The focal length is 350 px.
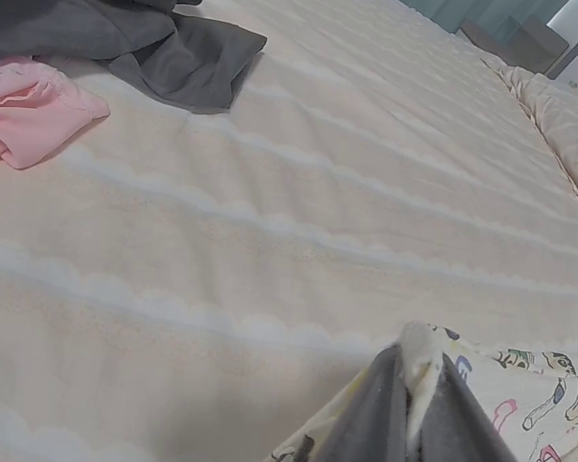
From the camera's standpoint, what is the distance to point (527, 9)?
3.699 ft

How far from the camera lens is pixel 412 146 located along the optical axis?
0.390 m

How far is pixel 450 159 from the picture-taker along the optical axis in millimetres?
412

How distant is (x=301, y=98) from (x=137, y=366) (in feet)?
0.936

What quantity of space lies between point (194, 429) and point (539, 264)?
1.302 ft

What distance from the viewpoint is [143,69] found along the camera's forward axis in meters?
0.267

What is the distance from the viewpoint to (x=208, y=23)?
32.6 cm

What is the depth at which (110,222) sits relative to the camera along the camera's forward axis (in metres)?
0.206

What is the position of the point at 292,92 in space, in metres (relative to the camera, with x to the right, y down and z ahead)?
(-0.002, -0.142, 0.351)

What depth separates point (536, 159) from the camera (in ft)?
1.894

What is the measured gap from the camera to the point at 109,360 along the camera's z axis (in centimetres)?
16.7

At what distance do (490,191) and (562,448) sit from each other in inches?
12.79

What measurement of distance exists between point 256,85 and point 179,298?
227 millimetres

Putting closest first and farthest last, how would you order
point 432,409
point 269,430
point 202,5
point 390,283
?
point 432,409 < point 269,430 < point 390,283 < point 202,5

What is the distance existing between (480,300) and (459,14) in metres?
1.489

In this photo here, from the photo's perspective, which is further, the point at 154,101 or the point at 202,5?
the point at 202,5

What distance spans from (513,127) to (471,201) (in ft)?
1.428

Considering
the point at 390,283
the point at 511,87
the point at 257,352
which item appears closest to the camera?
the point at 257,352

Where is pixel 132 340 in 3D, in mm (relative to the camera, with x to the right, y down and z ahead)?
(-80, 55, 177)

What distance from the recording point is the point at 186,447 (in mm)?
157

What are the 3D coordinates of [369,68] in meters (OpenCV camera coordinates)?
(0.110, -0.243, 0.477)

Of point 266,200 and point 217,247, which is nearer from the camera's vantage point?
point 217,247

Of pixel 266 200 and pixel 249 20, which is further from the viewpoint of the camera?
pixel 249 20
